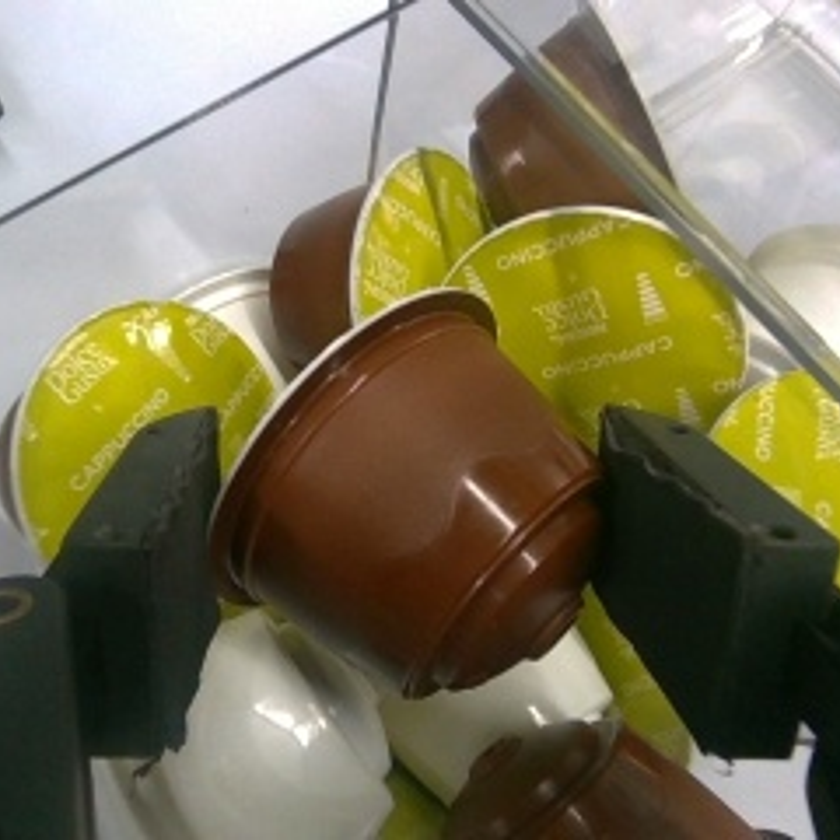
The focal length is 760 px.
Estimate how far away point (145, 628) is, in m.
0.069
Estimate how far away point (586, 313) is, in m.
0.126
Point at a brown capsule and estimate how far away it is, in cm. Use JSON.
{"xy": [407, 509], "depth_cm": 8.1}
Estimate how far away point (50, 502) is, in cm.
10.9
